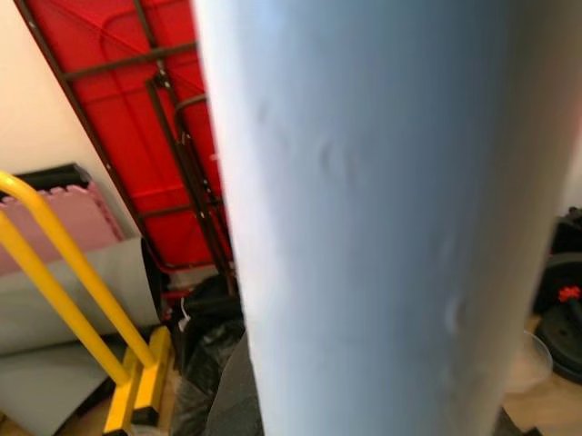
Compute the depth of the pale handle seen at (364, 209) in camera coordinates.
95 millimetres

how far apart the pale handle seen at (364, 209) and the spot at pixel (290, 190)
20 millimetres

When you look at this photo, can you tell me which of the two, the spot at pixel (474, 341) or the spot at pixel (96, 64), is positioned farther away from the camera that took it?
The spot at pixel (96, 64)

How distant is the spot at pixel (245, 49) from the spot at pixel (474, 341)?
106 millimetres

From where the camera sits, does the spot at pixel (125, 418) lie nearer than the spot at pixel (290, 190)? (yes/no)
No

